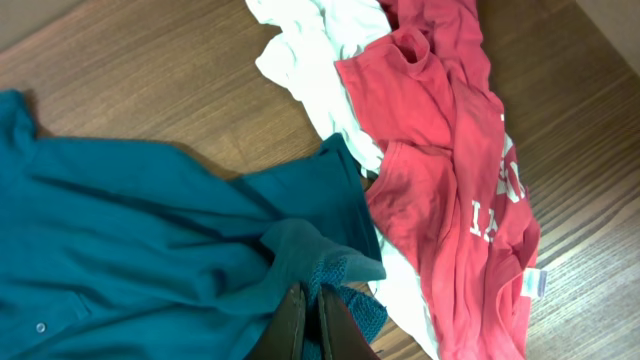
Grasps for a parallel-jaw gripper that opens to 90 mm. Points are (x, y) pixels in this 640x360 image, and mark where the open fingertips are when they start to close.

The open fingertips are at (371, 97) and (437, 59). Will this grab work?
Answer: No

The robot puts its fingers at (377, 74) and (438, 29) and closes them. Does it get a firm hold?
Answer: Yes

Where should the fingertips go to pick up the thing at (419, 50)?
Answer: [[382, 74], [436, 31]]

